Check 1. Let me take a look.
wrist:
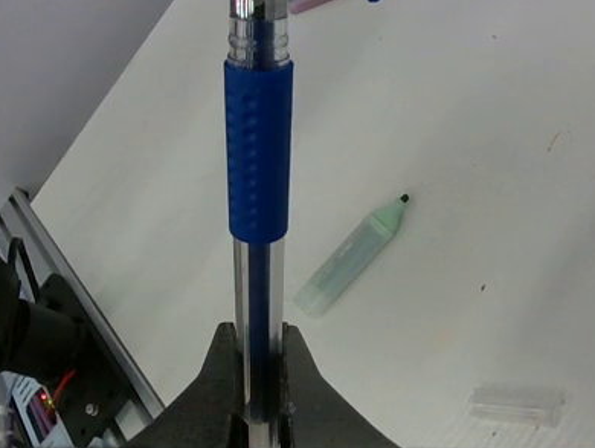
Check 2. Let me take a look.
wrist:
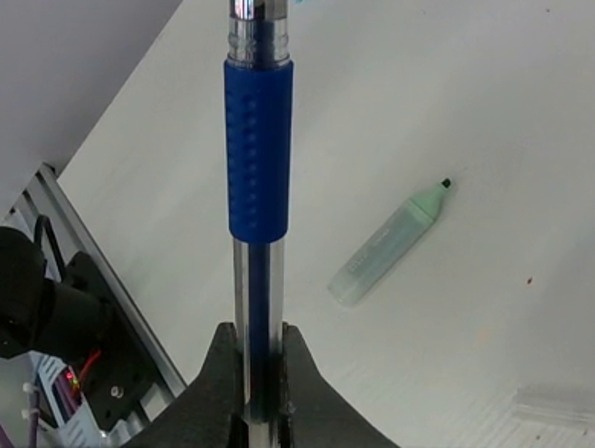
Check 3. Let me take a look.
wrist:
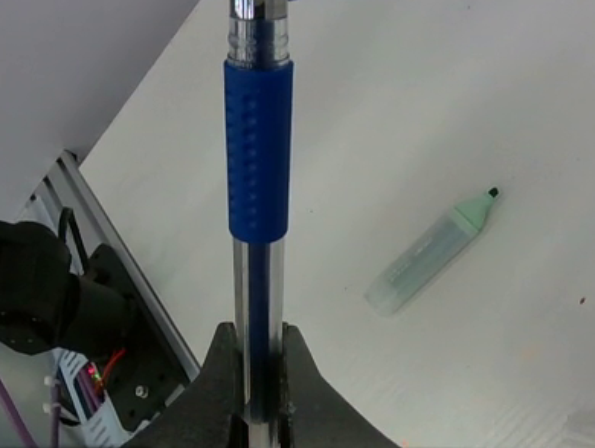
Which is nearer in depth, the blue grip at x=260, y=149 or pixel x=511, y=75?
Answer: The blue grip at x=260, y=149
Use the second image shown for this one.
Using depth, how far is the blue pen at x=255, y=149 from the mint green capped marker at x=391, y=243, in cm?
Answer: Roughly 29.9 centimeters
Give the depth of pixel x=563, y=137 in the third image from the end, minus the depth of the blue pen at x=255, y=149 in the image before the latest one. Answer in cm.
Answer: 26.9 centimeters
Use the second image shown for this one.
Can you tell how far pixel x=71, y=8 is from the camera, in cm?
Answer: Roughly 69.4 centimeters
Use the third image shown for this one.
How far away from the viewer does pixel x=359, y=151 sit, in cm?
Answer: Roughly 44.7 centimeters
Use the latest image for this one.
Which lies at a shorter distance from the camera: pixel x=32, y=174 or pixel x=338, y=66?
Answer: Pixel x=338, y=66
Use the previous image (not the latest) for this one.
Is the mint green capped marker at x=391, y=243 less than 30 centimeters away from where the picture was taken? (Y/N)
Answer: N
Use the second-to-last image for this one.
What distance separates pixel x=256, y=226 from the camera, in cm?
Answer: Roughly 9.9 centimeters
